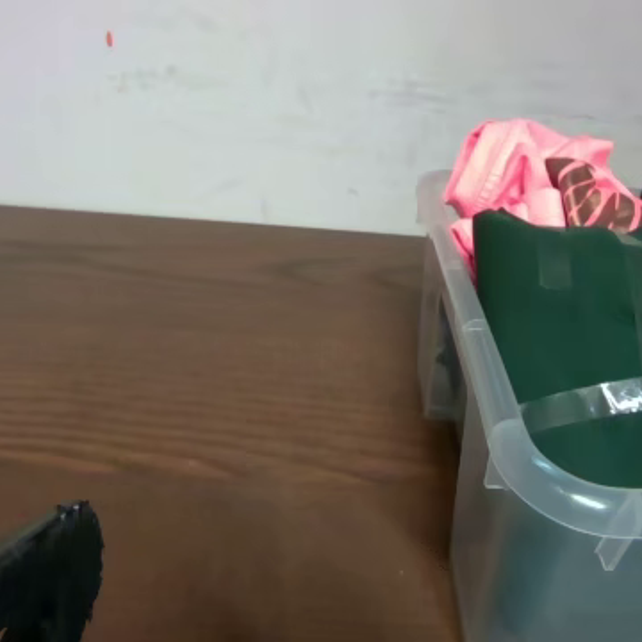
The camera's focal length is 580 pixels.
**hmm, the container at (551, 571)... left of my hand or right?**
Right!

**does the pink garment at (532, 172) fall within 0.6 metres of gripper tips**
yes

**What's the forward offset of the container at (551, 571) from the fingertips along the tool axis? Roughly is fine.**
0.06 metres along the approach axis.

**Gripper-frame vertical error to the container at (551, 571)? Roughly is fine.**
You'd move 0.08 metres down.

